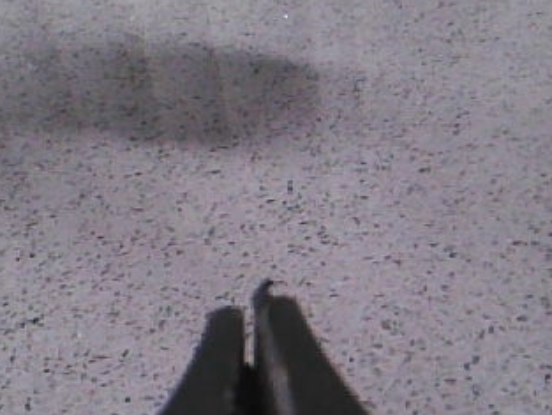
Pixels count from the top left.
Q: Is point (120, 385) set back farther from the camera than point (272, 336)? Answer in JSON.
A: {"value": true}
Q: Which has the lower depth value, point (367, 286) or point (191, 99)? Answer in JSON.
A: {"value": "point (367, 286)"}
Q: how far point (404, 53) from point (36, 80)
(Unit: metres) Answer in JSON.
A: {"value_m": 0.18}
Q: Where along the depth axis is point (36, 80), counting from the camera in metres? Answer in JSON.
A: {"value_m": 0.42}
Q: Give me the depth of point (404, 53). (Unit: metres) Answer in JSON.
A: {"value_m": 0.41}
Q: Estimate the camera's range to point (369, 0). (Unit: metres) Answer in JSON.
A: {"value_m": 0.45}
